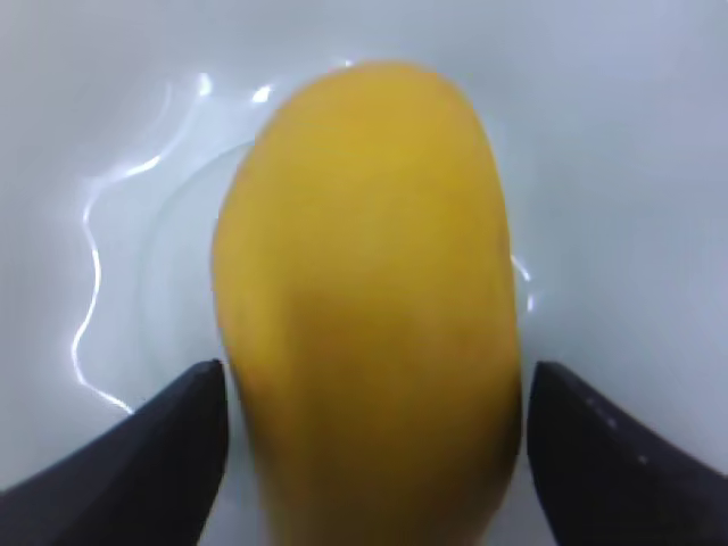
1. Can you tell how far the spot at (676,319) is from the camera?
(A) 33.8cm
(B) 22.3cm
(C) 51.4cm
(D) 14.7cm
(D)
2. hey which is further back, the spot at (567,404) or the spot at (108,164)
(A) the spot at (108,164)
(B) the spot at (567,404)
(A)
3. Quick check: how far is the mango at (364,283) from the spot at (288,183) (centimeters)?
2.4cm
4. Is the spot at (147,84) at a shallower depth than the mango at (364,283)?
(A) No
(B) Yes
(A)
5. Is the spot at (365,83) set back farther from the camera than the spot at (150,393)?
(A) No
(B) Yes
(A)
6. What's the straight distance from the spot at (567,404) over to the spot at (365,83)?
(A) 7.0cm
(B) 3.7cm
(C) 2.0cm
(A)
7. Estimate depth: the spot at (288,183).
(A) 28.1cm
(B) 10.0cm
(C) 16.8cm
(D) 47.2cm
(B)
